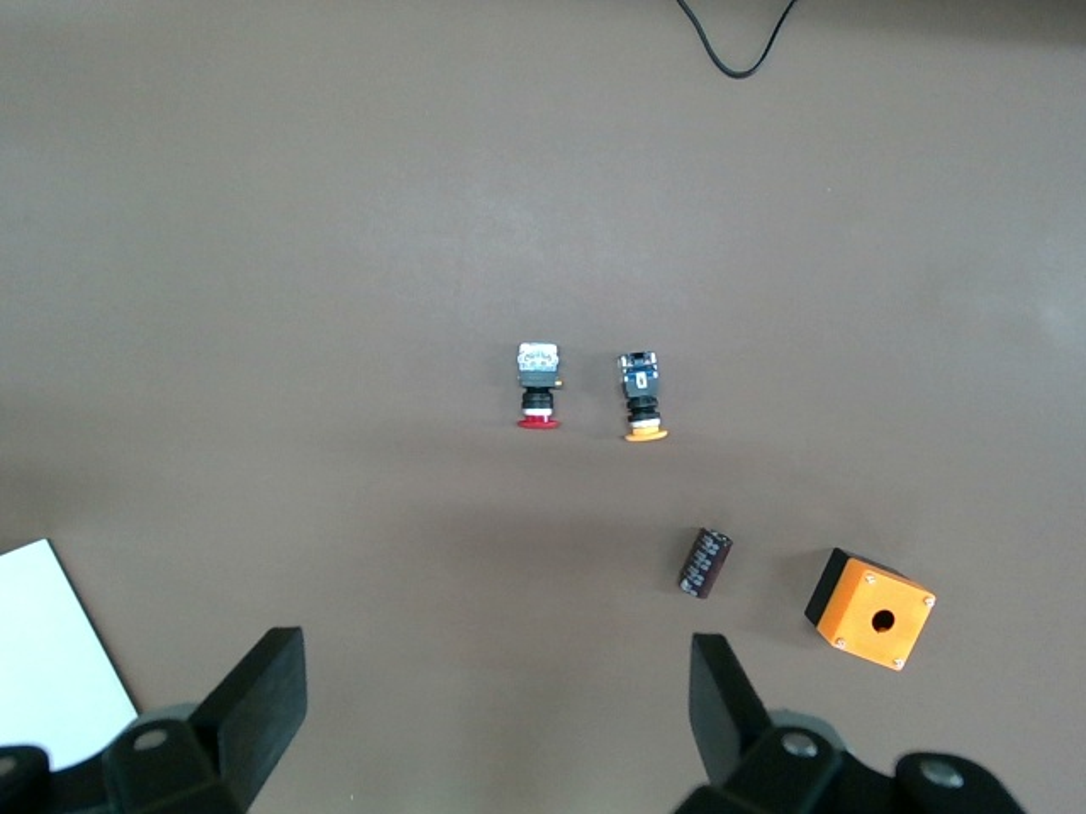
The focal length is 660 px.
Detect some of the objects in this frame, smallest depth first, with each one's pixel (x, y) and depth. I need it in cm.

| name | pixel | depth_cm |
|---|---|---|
| white sheet | [61, 694] | 58.4 |
| yellow push button switch | [864, 607] | 58.5 |
| black cylindrical capacitor | [710, 550] | 61.7 |

